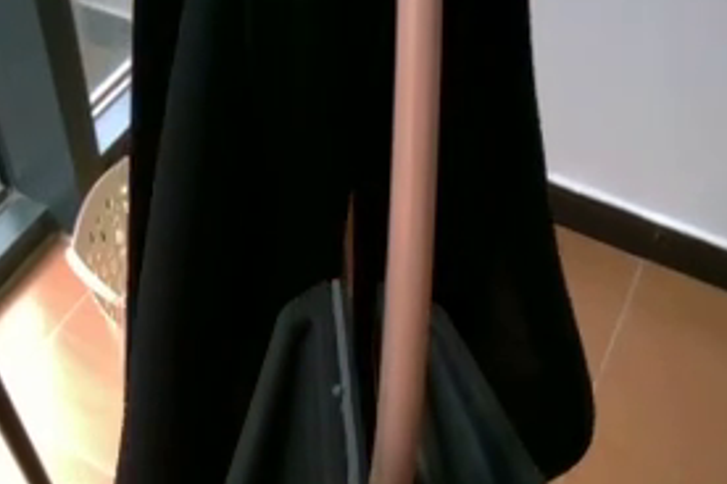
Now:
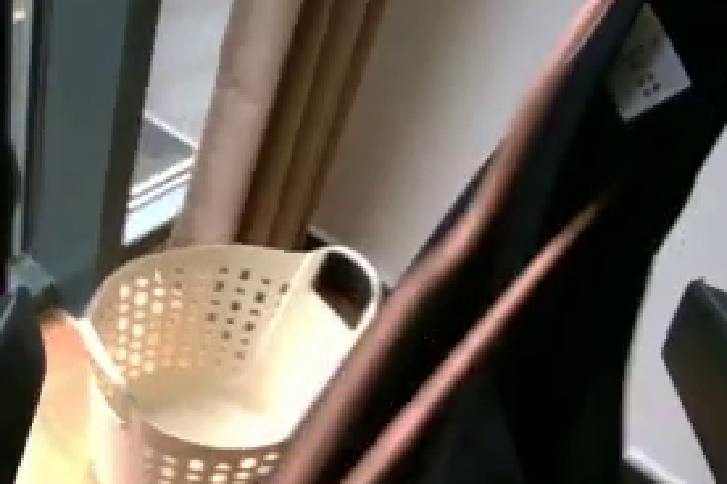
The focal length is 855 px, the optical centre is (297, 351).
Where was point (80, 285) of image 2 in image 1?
[67, 208]
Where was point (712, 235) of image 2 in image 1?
out of view
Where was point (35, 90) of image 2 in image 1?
out of view
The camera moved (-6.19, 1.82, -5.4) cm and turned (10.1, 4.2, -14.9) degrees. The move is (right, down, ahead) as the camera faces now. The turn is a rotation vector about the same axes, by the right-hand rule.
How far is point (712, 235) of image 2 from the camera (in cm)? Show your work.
Same point in image 1: out of view, so can't triangulate
Depth by eye ≈ 131.0 cm
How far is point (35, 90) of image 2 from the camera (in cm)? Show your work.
Same point in image 1: out of view, so can't triangulate
Depth by eye ≈ 130.8 cm
